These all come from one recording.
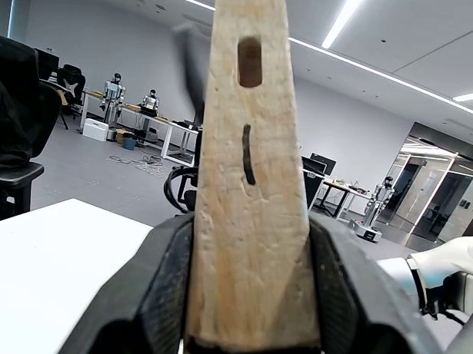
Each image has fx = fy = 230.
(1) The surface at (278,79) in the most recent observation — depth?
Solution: Depth: 9.3 cm.
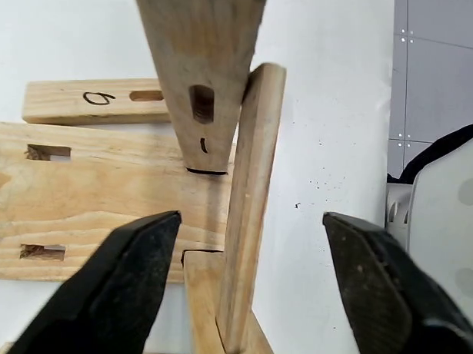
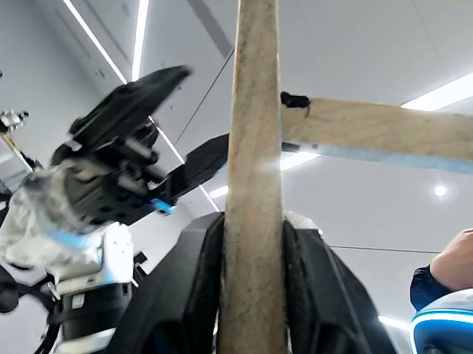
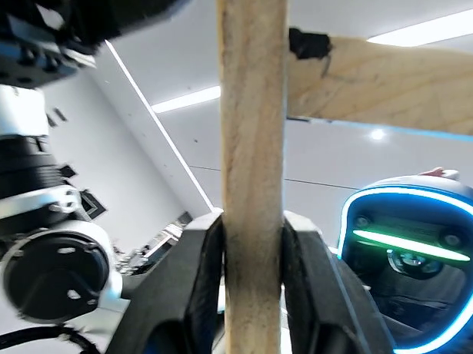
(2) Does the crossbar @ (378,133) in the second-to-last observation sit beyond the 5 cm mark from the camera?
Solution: yes
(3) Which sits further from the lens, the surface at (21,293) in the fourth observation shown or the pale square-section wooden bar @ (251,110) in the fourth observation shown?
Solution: I'd go with the surface at (21,293) in the fourth observation shown.
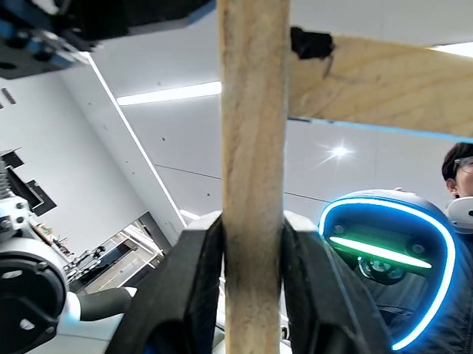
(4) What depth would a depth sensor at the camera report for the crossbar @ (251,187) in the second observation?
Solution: Depth: 8.2 cm.
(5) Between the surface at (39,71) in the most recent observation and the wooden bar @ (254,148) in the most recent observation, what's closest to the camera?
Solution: The wooden bar @ (254,148) in the most recent observation, it seems.
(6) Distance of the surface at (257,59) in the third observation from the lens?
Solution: Estimated at 10.8 cm.
